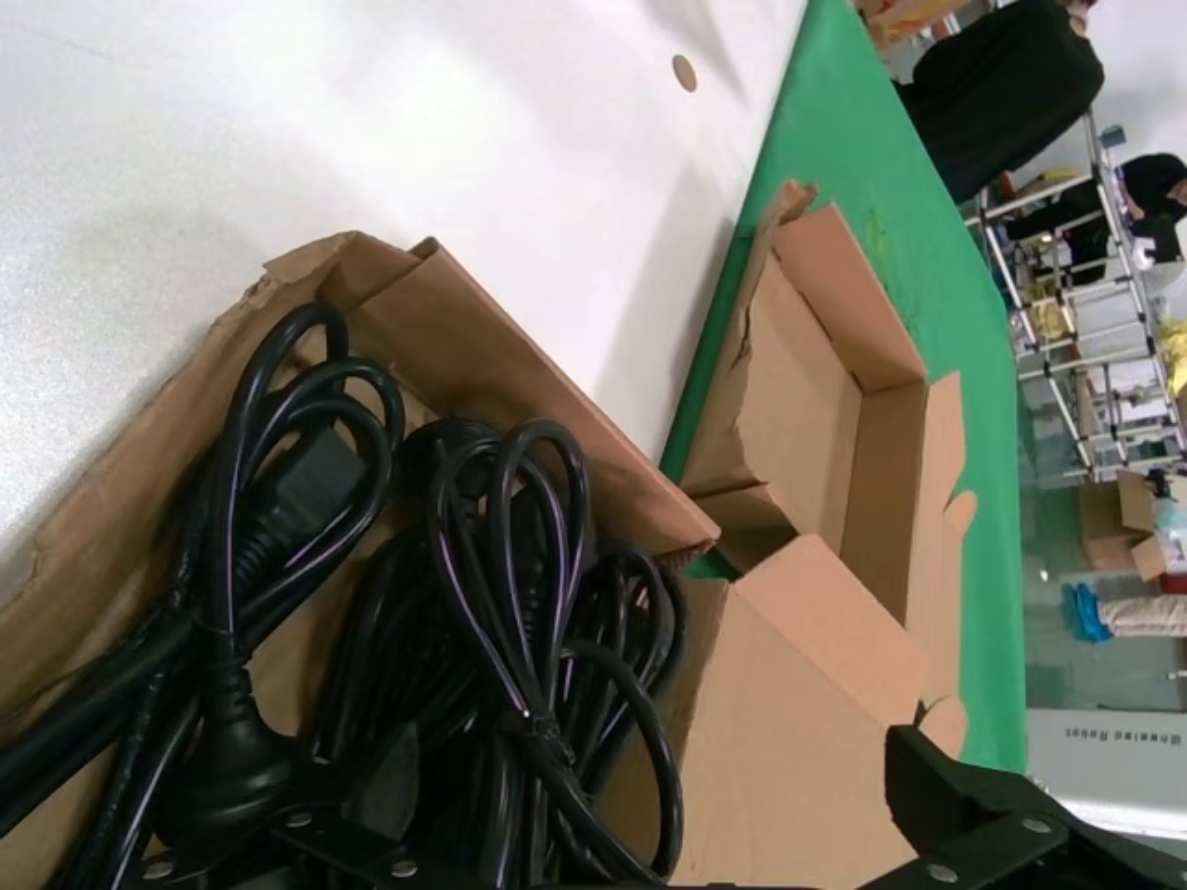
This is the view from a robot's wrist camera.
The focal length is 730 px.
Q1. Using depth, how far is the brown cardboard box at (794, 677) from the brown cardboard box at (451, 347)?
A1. 8.8in.

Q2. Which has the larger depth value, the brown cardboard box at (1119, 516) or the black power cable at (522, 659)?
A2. The brown cardboard box.

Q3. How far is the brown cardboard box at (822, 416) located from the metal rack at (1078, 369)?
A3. 200.1in.

